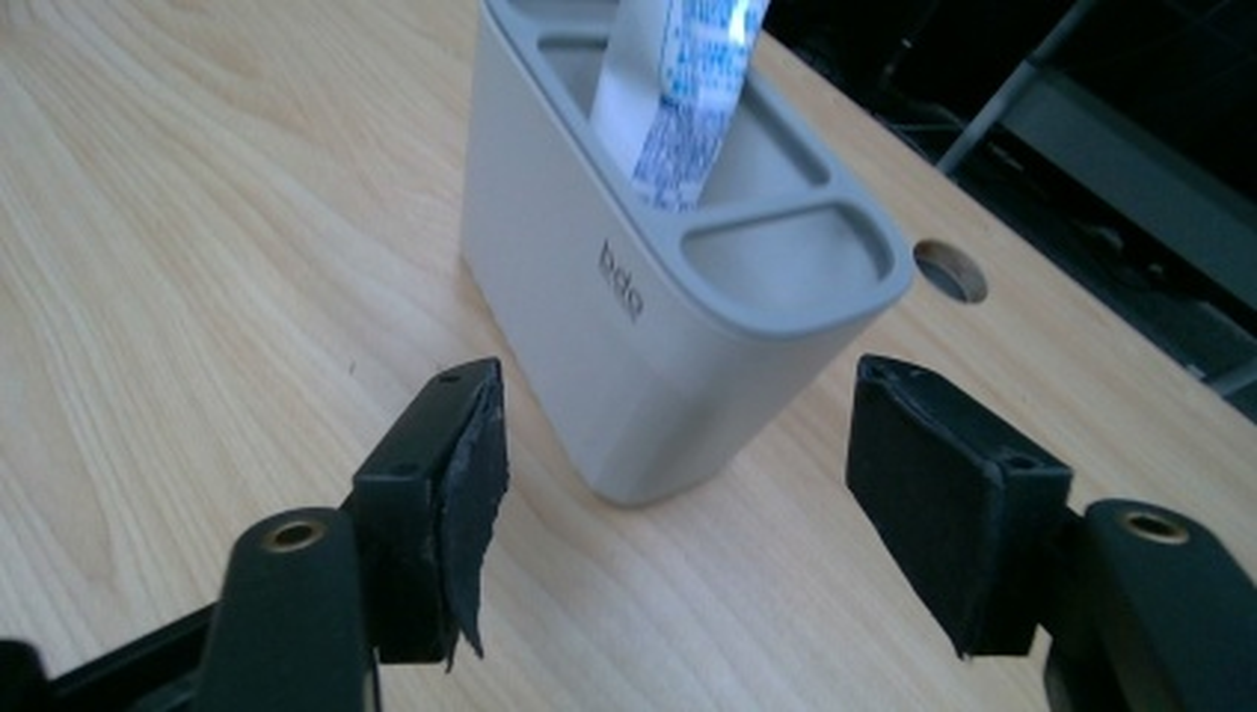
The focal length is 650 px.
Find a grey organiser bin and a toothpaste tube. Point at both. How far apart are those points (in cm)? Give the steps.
Grey organiser bin: pixel (674, 315), depth ~ 15.2 cm
Toothpaste tube: pixel (683, 40), depth ~ 18.0 cm
Gap in the image plane ~ 7.9 cm
Depth gap = 18.0 - 15.2 = 2.8 cm
Total distance = sqrt(gap in the image plane**2 + depth gap**2) = sqrt(7.9**2 + 2.8**2) = 8.4 cm
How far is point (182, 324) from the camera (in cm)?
22.2
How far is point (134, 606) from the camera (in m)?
0.173
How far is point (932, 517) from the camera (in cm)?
7.9
